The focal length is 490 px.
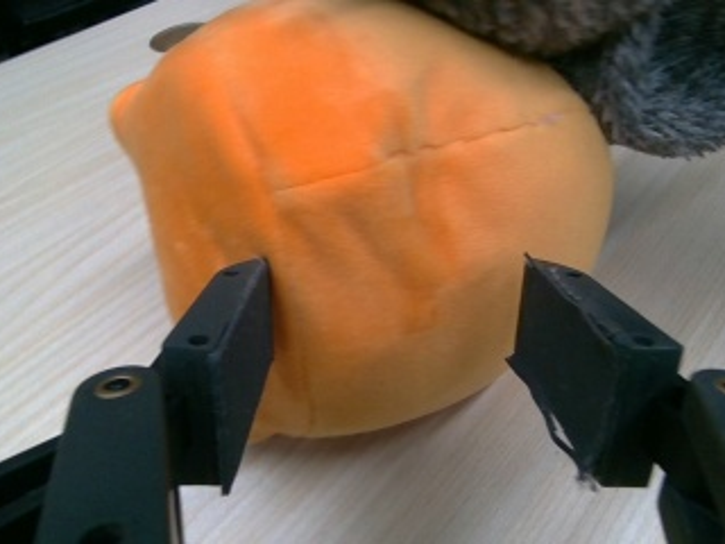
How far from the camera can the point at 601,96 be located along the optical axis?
0.15m

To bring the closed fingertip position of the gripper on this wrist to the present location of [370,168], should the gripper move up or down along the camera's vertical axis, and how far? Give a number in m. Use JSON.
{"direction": "up", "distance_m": 0.032}

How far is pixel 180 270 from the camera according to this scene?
13.1 centimetres

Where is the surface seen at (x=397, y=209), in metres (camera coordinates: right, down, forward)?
(0.009, -0.015, 0.121)

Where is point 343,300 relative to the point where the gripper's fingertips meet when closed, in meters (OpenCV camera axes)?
(-0.013, -0.001, 0.008)

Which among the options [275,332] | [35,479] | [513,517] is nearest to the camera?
[35,479]

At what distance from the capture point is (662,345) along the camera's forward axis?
71 millimetres

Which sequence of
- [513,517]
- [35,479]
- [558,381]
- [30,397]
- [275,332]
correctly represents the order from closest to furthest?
[35,479], [558,381], [275,332], [513,517], [30,397]

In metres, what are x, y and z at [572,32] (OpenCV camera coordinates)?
(0.060, -0.069, 0.141)

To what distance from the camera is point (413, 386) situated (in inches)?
5.15

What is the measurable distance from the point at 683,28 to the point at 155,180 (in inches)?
6.11

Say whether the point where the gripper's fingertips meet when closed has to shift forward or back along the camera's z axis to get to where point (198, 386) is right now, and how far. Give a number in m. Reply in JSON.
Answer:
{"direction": "back", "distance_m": 0.043}

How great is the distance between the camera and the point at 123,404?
6.3 cm

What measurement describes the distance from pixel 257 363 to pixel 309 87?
71 mm

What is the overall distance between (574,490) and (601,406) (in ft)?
0.27

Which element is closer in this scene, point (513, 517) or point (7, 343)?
point (513, 517)

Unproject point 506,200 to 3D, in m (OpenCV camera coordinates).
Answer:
(0.037, -0.018, 0.126)

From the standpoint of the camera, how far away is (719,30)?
14.0 centimetres

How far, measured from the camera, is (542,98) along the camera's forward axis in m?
0.14

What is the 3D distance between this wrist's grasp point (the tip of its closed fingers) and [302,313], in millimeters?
22

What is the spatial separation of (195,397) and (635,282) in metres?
0.17

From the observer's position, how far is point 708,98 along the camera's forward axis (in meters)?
0.14

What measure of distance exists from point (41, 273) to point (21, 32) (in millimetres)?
1113

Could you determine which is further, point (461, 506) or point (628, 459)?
point (461, 506)

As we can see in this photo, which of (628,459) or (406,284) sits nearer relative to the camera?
(628,459)

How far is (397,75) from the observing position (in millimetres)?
123

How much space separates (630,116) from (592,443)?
0.11 m
